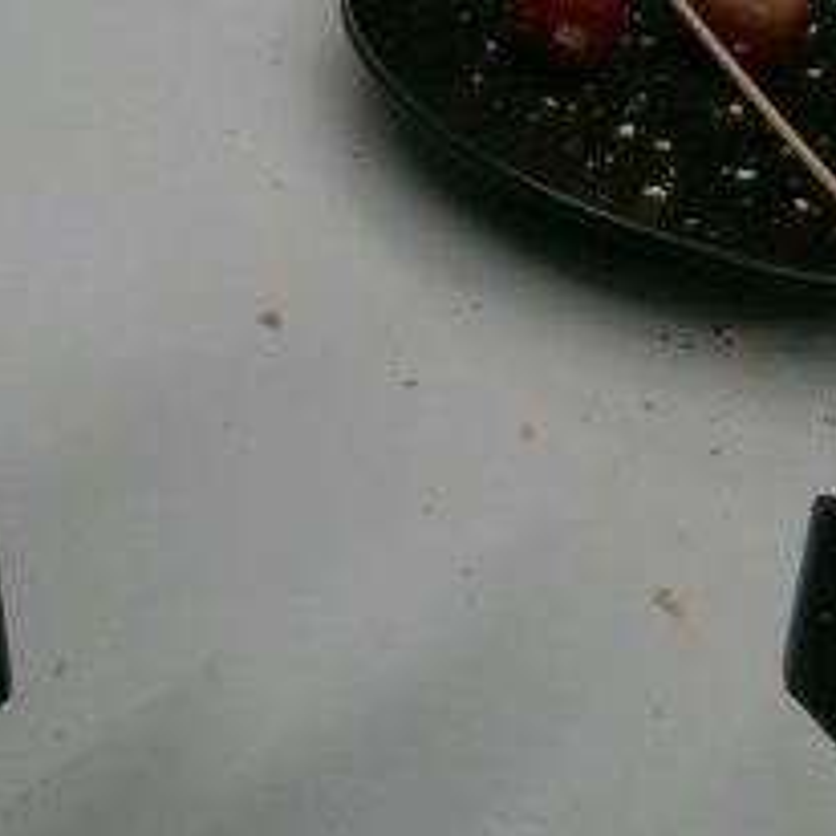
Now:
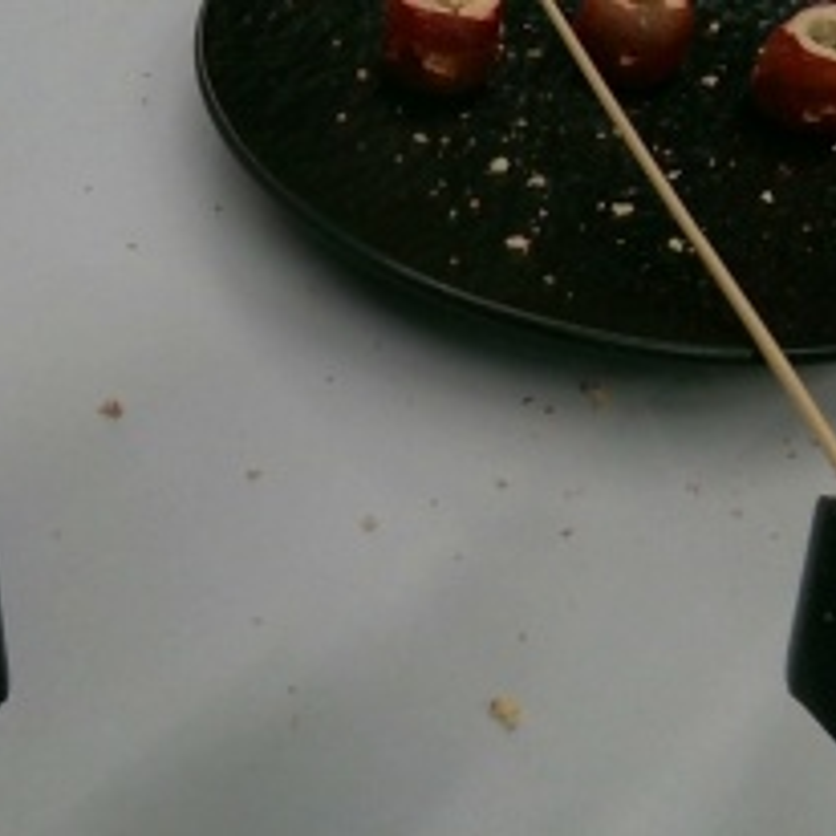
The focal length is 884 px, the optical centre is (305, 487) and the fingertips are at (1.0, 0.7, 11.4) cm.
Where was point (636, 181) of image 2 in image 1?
[755, 152]
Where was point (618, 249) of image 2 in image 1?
[747, 206]
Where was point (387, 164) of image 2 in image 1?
[522, 121]
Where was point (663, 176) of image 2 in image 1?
[795, 136]
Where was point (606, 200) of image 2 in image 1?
[730, 166]
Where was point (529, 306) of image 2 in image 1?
[679, 233]
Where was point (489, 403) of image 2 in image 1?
[629, 337]
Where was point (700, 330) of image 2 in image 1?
out of view
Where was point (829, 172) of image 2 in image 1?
out of view
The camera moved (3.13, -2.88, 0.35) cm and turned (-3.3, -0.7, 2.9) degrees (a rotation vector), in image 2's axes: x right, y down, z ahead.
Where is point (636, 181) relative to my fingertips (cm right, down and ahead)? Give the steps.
In image 1: (755, 152)
Lens distortion: small
Corrected for the turn = (755, 152) rotated by (3.3, 0.7, -2.9) degrees = (761, 66)
Parallax in x = 761 − 636 = 125 px
Pixels from centre = 761 − 305 = 456 px
Depth = (focal length × move right − pixels from centre × move ahead) / parallax = (884 × 3.13 − 456 × 0.35) / 125 = (2766.92 − 159.6) / 125 = 2607.32 / 125 = 20.9 cm
Right of the camera = (x − centre x) × depth / focal length = (636 − 305) × 20.9 / 884 = 7.8 cm
Down from the camera = (y − centre y) × depth / focal length = (181 − 487) × 20.9 / 884 = -7.2 cm
From the fingertips = (right, down, depth) − fingertips = (7.8, -7.2, 20.9) − (1.0, 0.7, 11.4) = (6.8, -7.9, 9.5) cm
If I closed now, would that point be between the fingertips? no
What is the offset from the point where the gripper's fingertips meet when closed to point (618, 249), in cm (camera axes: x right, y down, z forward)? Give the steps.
In image 1: (747, 206)
Lens distortion: small
Corrected for the turn = (747, 206) rotated by (3.3, 0.7, -2.9) degrees = (754, 124)
Parallax in x = 754 − 618 = 136 px
Pixels from centre = 754 − 305 = 449 px
Depth = (focal length × move right − pixels from centre × move ahead) / parallax = (884 × 3.13 − 449 × 0.35) / 136 = (2766.92 − 157.15) / 136 = 2609.77 / 136 = 19.2 cm
Right of the camera = (x − centre x) × depth / focal length = (618 − 305) × 19.2 / 884 = 6.8 cm
Down from the camera = (y − centre y) × depth / focal length = (249 − 487) × 19.2 / 884 = -5.2 cm
From the fingertips = (right, down, depth) − fingertips = (6.8, -5.2, 19.2) − (1.0, 0.7, 11.4) = (5.8, -5.9, 7.8) cm
If I closed now, would that point be between the fingertips? no
